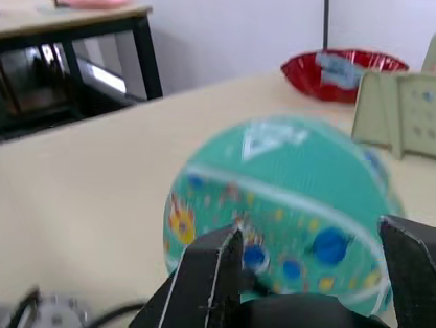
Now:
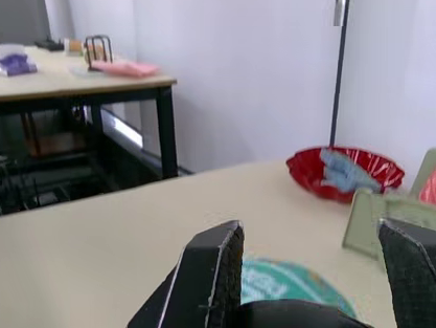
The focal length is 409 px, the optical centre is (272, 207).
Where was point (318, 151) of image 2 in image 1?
[313, 56]
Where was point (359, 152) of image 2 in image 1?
[356, 53]
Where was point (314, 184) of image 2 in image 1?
[312, 87]
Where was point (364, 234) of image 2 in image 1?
[374, 121]
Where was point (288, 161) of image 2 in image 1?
[282, 67]
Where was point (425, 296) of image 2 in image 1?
on the gripper
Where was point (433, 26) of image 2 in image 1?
out of view
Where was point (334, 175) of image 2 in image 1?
[333, 77]
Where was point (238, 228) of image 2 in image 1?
on the gripper
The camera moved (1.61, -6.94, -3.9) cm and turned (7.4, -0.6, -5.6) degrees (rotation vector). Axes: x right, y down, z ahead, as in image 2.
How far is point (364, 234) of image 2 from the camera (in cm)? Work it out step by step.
In image 1: (374, 121)
Lens distortion: small
Corrected for the turn = (374, 121) rotated by (-7.4, 0.6, 5.6) degrees = (382, 185)
Parallax in y = 185 - 234 = -49 px
Pixels from centre = 185 - 207 = -22 px
Depth = (focal length * move down - pixels from centre * move ahead) / parallax = (409 * (-6.94) - (-22) * (-3.9)) / (-49) = (-2838.46 - 85.8) / (-49) = -2924.26 / (-49) = 59.7 cm
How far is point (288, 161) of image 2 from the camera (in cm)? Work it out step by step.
In image 1: (282, 67)
Lens distortion: small
Corrected for the turn = (282, 67) rotated by (-7.4, 0.6, 5.6) degrees = (296, 125)
Parallax in y = 125 - 161 = -36 px
Pixels from centre = 125 - 207 = -82 px
Depth = (focal length * move down - pixels from centre * move ahead) / parallax = (409 * (-6.94) - (-82) * (-3.9)) / (-36) = (-2838.46 - 319.8) / (-36) = -3158.26 / (-36) = 87.7 cm
